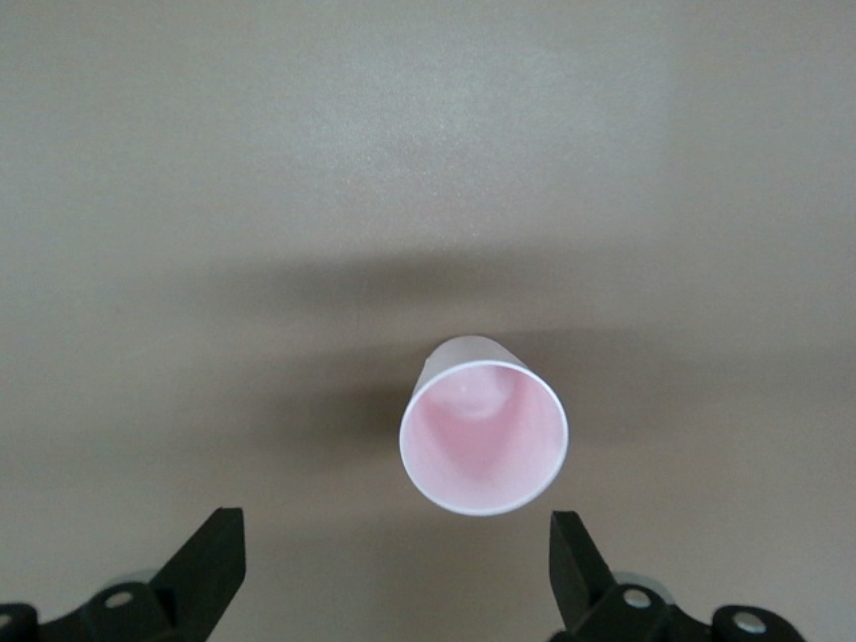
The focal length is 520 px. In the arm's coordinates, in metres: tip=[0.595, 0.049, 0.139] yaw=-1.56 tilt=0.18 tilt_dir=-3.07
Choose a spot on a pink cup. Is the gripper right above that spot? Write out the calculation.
Pink cup: pixel (495, 415)
Going straight down, the gripper lands at: (411, 362)
Error right in the picture: about 0.050 m
Error up in the picture: about -0.032 m
Picture right, in the arm's axes = (cos(yaw), sin(yaw)) = (cos(-1.56), sin(-1.56)) = (0.011, -1.000)
Picture up, in the arm's axes = (-sin(yaw), cos(yaw)) = (1.000, 0.011)
Move = error right * picture right + error up * picture up = 0.050 * (0.011, -1.000) + (-0.032) * (1.000, 0.011) = (-0.031, -0.050) m
Target = tip + move = (0.595, 0.049) + (-0.031, -0.050) = (0.564, -0.001) m
Length of the move = sqrt((-0.031)^2 + (-0.050)^2) = 0.059 m
Lined up (within 0.02 m)? 0.059 >= 0.02, so no
